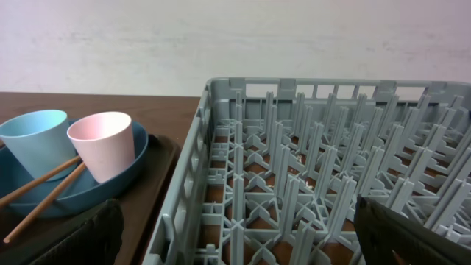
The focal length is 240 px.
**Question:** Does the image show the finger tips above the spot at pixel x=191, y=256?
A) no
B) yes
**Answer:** B

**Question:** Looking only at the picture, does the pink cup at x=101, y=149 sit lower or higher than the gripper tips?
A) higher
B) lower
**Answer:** A

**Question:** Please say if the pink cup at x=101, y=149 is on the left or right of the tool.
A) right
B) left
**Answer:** B

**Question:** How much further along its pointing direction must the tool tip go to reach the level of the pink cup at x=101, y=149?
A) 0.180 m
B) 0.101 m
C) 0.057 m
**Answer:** A

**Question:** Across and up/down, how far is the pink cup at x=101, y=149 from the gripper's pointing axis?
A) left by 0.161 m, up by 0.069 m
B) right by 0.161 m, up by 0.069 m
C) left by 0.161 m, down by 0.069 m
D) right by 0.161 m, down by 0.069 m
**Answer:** C

